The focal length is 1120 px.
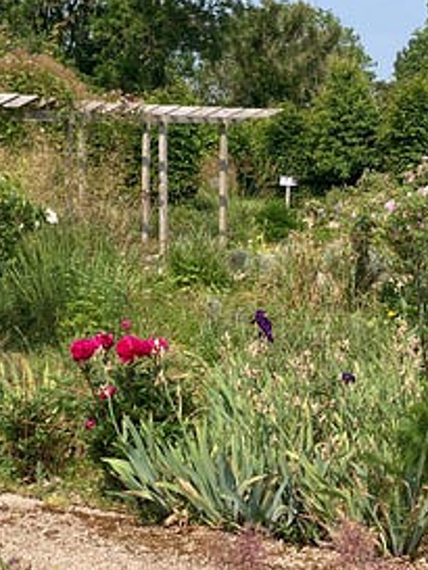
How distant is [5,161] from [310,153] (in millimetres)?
12077

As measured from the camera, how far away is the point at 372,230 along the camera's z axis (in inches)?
284

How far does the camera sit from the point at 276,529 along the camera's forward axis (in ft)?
12.1

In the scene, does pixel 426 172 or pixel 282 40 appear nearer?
pixel 426 172

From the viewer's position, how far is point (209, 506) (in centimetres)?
370

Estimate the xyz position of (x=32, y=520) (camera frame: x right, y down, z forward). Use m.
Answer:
(-0.60, 0.77, 3.68)

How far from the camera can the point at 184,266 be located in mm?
9478

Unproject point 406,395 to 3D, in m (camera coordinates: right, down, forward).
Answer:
(0.65, 0.38, 3.90)

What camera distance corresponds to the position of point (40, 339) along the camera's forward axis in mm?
6750

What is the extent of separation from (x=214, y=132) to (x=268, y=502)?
15950 millimetres

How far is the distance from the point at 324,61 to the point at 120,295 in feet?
85.4

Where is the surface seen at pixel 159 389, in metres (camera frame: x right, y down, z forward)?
(-0.21, 0.40, 4.35)

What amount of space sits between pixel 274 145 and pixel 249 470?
18.4 metres

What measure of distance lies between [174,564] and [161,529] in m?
0.44

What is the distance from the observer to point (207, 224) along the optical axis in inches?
562

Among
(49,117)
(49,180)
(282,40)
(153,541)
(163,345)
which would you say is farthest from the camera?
(282,40)

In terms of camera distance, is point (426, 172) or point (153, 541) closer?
point (153, 541)

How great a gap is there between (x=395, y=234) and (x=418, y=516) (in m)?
3.60

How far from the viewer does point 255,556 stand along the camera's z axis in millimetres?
2145

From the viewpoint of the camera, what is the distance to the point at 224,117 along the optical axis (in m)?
14.5

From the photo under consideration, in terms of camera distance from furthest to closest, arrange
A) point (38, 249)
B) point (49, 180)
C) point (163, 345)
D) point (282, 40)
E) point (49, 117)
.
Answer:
point (282, 40) > point (49, 117) > point (49, 180) > point (38, 249) > point (163, 345)

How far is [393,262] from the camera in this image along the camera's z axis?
23.0 feet

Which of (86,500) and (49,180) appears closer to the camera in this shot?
(86,500)
